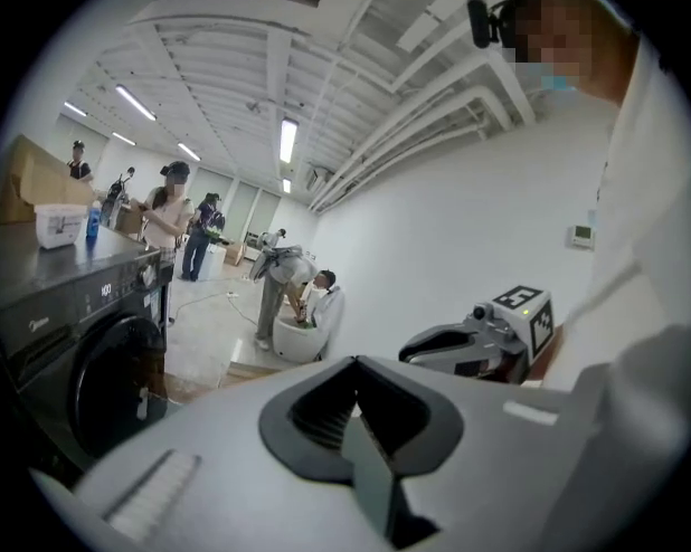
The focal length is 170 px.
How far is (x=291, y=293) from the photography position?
76.89 inches

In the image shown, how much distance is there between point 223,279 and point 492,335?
13.398 ft

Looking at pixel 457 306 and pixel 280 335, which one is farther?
pixel 280 335

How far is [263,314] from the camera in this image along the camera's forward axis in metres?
1.85

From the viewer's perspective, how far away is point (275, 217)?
173.18 inches

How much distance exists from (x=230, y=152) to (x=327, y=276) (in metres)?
4.23

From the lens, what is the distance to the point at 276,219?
4.41 m

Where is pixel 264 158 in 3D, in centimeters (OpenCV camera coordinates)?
(-186.1, -268.5, 317.3)

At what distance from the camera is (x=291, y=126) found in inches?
60.70

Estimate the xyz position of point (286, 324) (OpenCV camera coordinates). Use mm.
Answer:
(-669, 555, 1828)

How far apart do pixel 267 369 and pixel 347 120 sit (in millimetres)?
2838

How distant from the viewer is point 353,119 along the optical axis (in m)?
1.50

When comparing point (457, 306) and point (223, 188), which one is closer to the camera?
point (457, 306)

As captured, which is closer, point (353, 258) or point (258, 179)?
point (353, 258)

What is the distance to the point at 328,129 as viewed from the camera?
5.927ft

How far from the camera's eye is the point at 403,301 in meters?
1.17

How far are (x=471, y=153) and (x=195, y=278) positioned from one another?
4119mm
